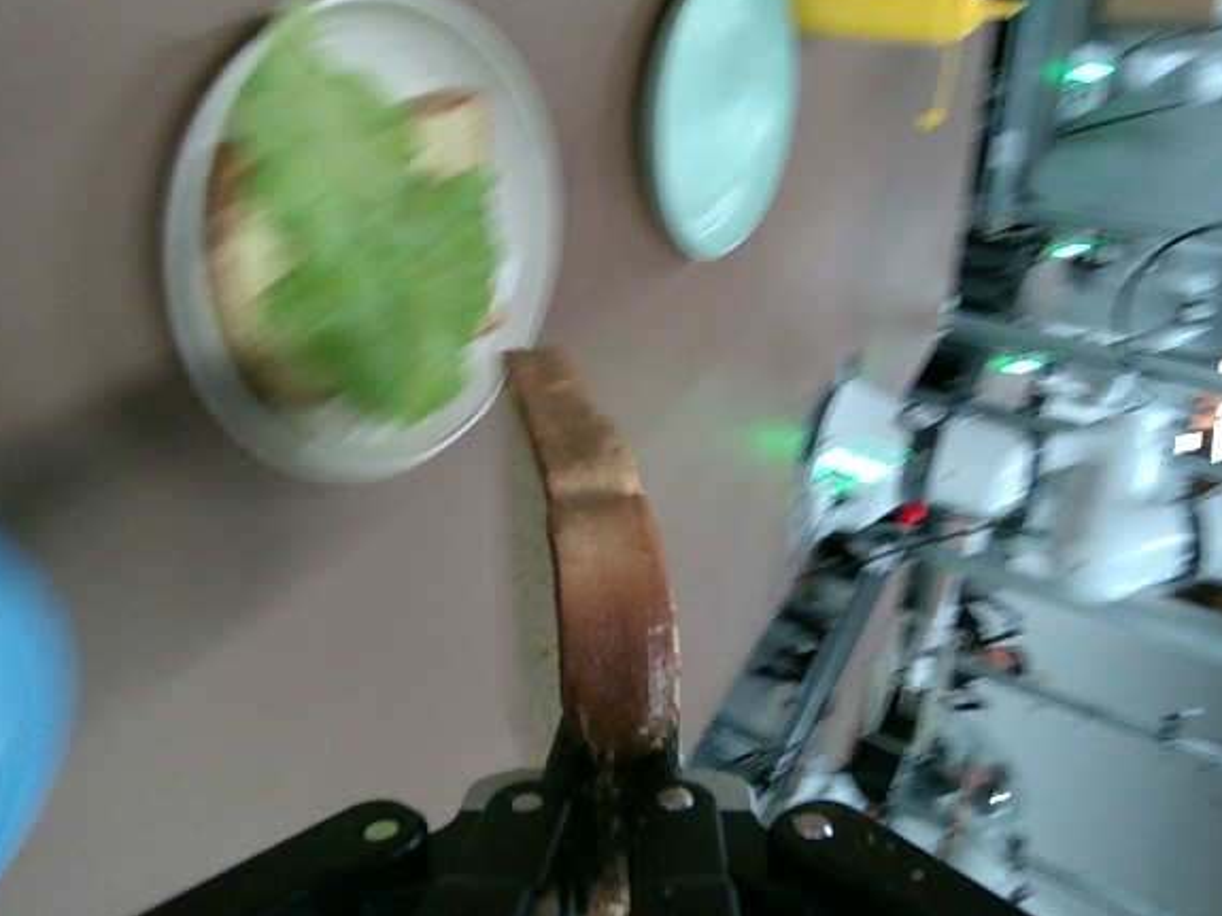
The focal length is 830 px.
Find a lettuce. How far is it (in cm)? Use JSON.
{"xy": [379, 307], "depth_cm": 32.9}
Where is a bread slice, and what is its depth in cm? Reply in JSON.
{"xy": [247, 256], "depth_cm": 29.1}
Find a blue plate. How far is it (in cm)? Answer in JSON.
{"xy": [719, 100], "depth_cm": 60.5}
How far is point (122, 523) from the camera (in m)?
0.301
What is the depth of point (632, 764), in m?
0.127
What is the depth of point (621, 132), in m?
0.517
